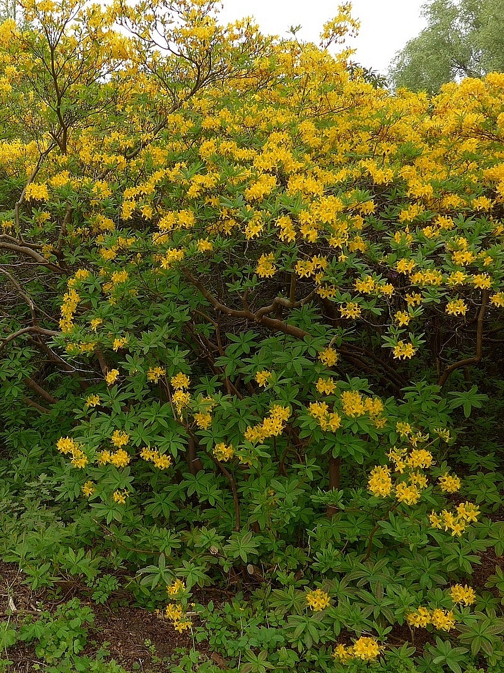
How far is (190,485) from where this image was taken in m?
2.87

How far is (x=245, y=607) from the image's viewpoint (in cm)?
264

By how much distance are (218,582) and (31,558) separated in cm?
93

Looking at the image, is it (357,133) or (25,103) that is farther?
(25,103)

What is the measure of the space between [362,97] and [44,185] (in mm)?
1989

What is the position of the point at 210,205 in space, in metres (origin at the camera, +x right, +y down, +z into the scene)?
(-0.19, -0.59, 2.53)

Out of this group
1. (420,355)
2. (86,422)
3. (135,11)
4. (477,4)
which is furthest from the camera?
(477,4)

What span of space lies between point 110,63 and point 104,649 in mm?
3324

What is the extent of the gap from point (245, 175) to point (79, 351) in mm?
1138

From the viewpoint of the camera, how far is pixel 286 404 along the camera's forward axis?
261 cm

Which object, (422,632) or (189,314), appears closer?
(422,632)

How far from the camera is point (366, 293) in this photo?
8.65ft

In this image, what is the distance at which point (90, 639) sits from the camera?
102 inches

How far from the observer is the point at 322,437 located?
2616mm

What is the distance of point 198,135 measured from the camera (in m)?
3.16

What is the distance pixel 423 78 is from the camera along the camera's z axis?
17.9m

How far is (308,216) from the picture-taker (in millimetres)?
2276

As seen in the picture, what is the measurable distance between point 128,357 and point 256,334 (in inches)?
25.8

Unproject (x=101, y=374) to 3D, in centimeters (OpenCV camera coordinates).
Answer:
(-93, 24, 353)

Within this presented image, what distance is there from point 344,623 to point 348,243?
5.18 ft

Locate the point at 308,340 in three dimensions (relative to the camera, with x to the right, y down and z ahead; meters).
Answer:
(0.27, 0.02, 2.65)

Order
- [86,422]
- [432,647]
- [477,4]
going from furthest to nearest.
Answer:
[477,4] → [86,422] → [432,647]
